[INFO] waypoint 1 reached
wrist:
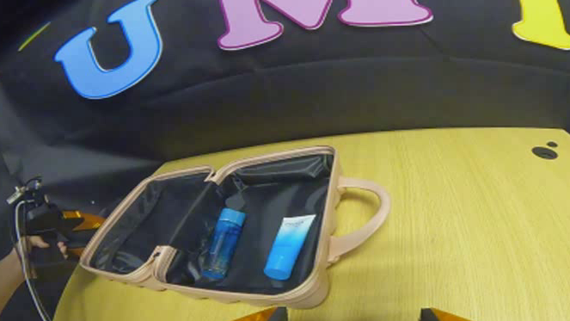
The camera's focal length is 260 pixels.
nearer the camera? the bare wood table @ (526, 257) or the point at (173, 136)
the bare wood table @ (526, 257)
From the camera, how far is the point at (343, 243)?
10.5in
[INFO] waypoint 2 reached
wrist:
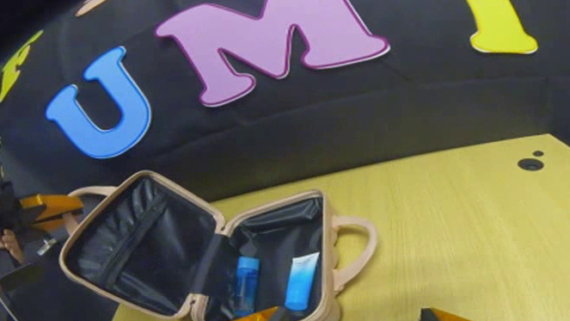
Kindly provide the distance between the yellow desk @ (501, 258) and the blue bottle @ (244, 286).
16.4in
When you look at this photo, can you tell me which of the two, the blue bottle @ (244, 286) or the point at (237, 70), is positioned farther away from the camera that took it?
the point at (237, 70)
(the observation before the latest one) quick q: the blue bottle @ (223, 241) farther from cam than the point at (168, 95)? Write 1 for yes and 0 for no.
0
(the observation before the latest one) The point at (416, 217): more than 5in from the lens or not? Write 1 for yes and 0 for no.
1
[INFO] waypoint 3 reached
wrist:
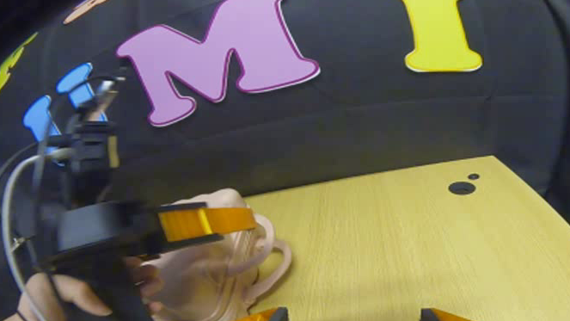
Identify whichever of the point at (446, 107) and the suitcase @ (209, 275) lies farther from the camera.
the point at (446, 107)
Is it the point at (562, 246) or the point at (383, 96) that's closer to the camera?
the point at (562, 246)
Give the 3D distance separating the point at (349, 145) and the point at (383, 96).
5.7in
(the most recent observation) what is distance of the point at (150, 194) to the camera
27.0in
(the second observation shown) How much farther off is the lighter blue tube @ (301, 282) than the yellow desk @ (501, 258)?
5.2in
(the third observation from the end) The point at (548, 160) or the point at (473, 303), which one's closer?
the point at (473, 303)
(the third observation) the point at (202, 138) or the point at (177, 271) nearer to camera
the point at (177, 271)
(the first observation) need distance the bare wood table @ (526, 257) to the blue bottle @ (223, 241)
16.6in
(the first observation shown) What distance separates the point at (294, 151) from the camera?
18.4in
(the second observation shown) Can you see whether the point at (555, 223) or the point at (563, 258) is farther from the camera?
the point at (555, 223)
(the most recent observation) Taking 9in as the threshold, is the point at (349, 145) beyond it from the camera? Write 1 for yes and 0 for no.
1
